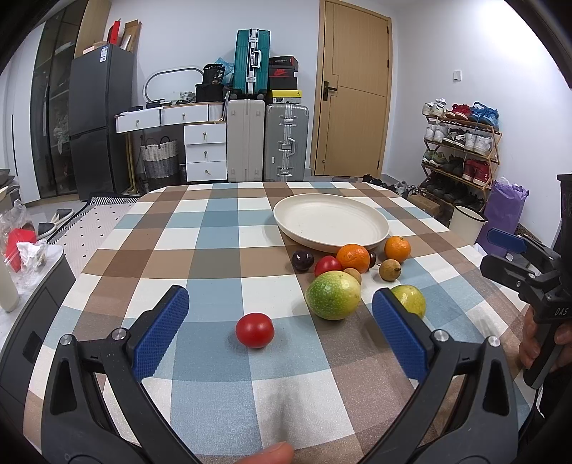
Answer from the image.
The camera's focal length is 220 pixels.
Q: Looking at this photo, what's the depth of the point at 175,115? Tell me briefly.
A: The point at 175,115 lies at roughly 1.5m from the camera.
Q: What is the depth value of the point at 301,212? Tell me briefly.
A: The z-distance from the camera to the point at 301,212 is 0.4m.
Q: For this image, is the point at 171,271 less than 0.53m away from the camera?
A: yes
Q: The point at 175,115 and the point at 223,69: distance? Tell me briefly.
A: The estimated distance from the point at 223,69 to the point at 175,115 is 0.6m.
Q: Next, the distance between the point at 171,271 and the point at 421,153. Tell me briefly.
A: The real-world distance between the point at 171,271 and the point at 421,153 is approximately 2.4m.
